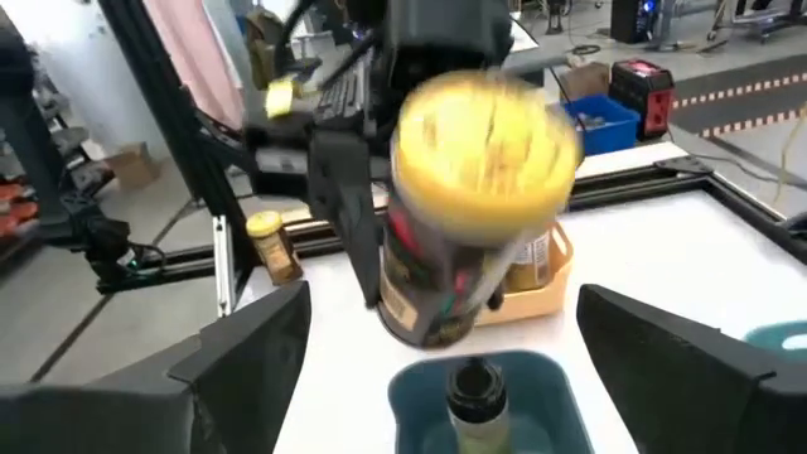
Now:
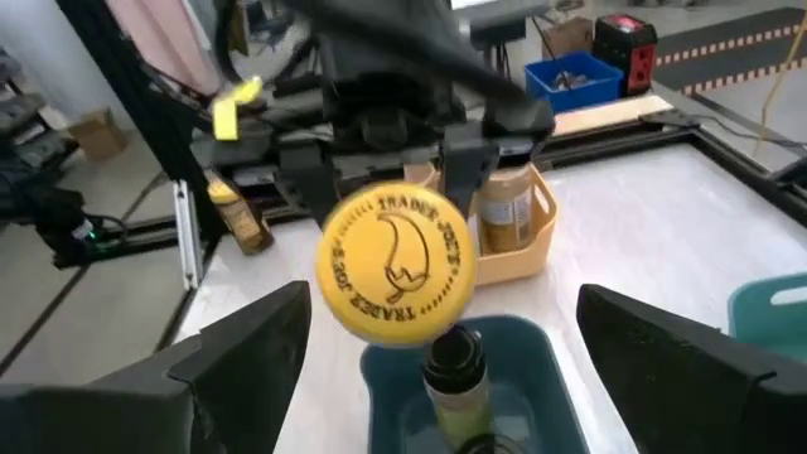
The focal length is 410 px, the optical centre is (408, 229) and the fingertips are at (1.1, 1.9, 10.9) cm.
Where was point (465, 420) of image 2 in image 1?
[486, 450]
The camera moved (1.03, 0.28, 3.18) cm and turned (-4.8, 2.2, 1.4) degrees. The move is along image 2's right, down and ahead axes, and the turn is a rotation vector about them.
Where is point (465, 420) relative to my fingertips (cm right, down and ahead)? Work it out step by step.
Same point in image 1: (486, 450)
Lens distortion: small
With the camera's turn undone = (486, 450) rotated by (4.8, -2.2, -1.4) degrees = (472, 405)
Disparity in y = 405 - 420 = -15 px
Pixels from centre = 405 - 229 = 176 px
Depth = (focal length · move down - pixels from centre · move ahead) / disparity = (410 · 0.28 - 176 · 3.18) / (-15) = (114.8 - 559.68) / (-15) = -444.88 / (-15) = 29.7 cm
Right of the camera ≈ 4.2 cm
Down from the camera ≈ 14.0 cm
From the fingertips = (right, down, depth) - fingertips = (4.2, 14.0, 29.7) - (1.1, 1.9, 10.9) = (3.1, 12.1, 18.8) cm
Between the fingers? no
